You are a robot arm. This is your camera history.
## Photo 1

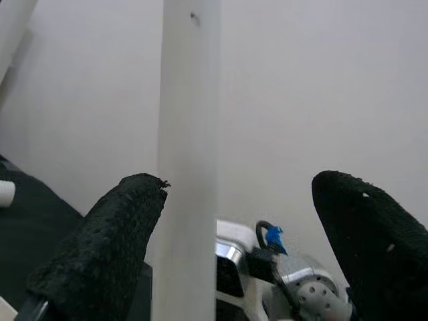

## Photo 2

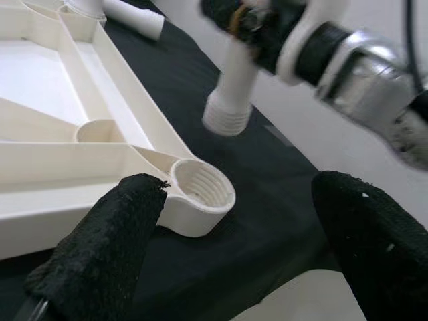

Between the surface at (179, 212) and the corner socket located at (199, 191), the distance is 44 millimeters.
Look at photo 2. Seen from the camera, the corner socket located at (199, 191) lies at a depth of 240 millimeters.
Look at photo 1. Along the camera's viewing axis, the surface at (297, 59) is 529 millimeters out.
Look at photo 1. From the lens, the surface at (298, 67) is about 529 millimeters away.
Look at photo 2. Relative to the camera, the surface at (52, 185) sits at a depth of 189 millimeters.
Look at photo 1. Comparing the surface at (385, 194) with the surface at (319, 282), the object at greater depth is the surface at (319, 282).
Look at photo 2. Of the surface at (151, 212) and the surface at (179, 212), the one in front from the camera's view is the surface at (151, 212).
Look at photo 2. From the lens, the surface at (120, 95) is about 325 millimeters away.
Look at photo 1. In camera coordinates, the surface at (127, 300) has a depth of 68 millimeters.
